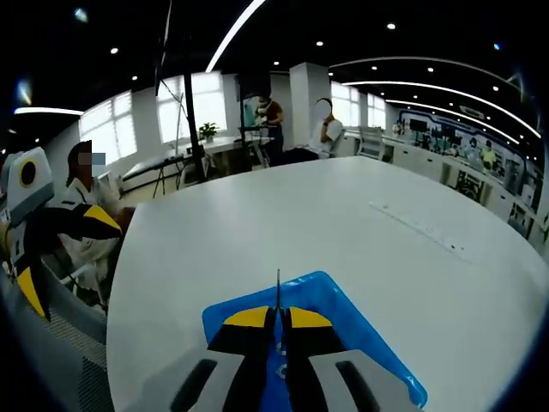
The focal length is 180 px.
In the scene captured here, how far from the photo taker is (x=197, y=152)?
70.5cm

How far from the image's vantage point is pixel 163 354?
12.4 cm

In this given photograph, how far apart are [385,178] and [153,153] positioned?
13.845 feet

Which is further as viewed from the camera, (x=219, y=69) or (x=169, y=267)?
(x=219, y=69)

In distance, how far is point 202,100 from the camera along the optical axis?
317.9cm

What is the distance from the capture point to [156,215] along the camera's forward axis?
0.405 meters

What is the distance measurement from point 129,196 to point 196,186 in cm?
379.1

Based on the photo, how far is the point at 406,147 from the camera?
181.4 centimetres

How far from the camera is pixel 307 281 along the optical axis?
0.164m

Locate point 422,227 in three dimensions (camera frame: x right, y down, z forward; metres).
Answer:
(0.318, 0.020, 0.305)

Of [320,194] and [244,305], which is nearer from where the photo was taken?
[244,305]

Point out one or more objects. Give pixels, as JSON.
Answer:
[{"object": "tweezers", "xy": [278, 290]}]

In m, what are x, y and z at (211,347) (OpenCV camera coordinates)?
(-0.026, 0.051, 0.055)

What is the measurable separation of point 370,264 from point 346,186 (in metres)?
0.324

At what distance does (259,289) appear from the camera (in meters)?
0.214

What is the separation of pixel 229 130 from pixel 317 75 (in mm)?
2351

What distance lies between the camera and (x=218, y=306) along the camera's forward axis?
13.6 cm

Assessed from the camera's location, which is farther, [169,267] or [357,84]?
[357,84]
